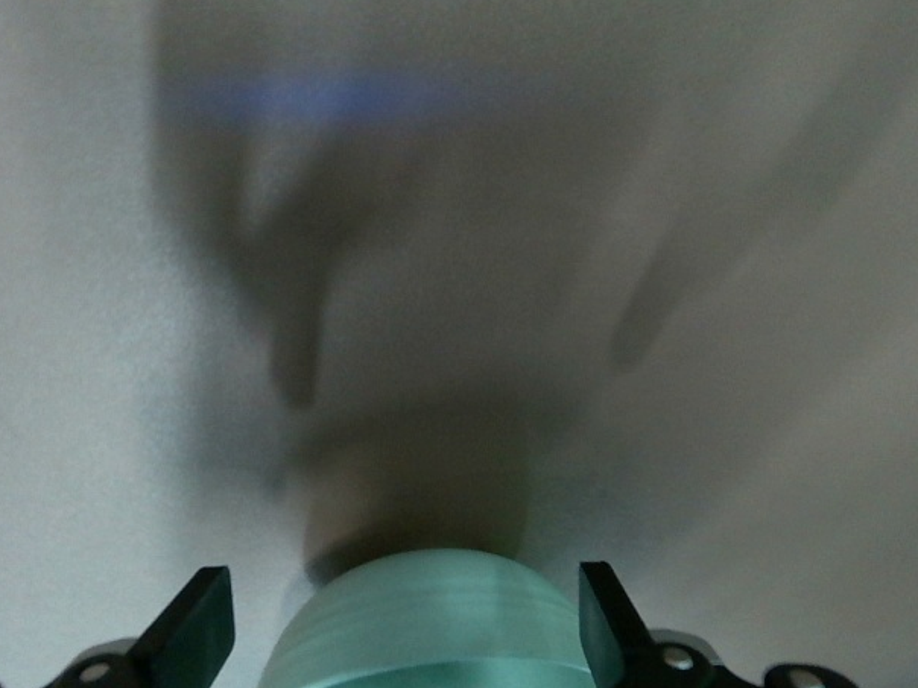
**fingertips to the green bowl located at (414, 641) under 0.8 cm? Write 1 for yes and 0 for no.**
0

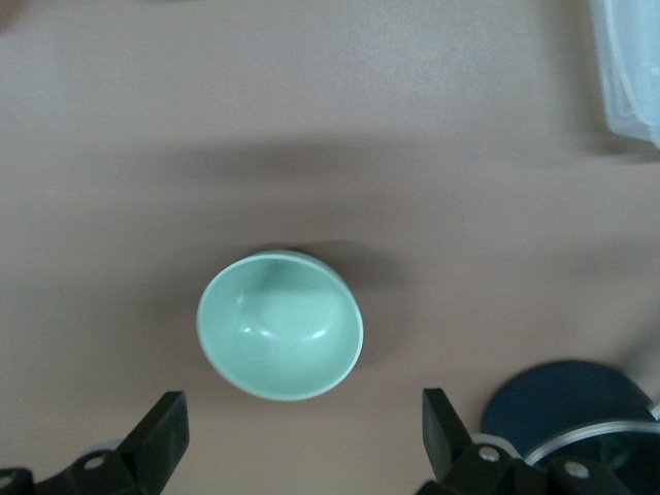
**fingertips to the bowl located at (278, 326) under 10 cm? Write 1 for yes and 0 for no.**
0

